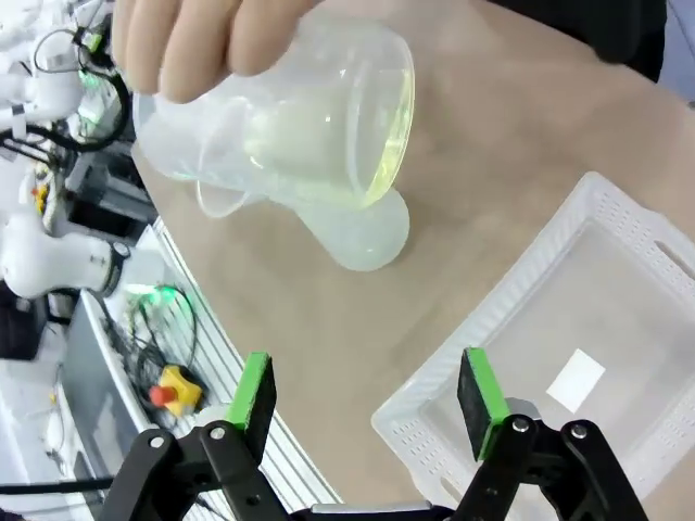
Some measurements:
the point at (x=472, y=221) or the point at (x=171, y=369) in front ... The point at (x=472, y=221).
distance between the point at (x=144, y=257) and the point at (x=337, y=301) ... 59.2 cm.
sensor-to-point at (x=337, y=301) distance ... 45.8 cm.
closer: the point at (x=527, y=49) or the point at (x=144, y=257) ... The point at (x=527, y=49).
